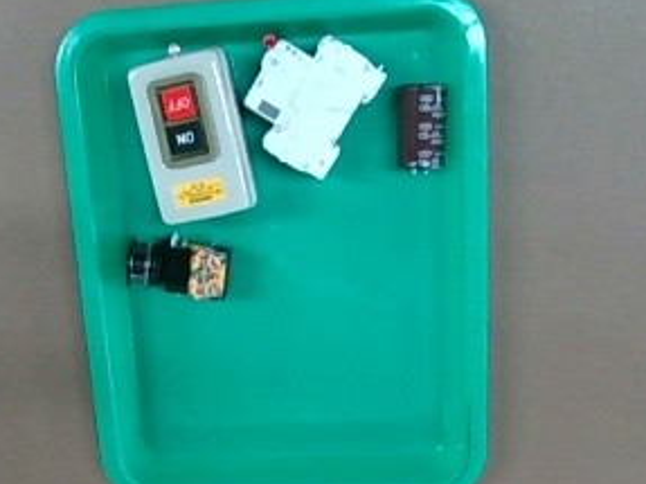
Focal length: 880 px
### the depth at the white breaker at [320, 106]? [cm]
53.7

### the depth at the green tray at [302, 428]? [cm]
60.9

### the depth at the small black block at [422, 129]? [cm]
54.5

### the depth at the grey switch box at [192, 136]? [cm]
52.4

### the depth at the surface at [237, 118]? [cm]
53.0

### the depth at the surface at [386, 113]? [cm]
56.6

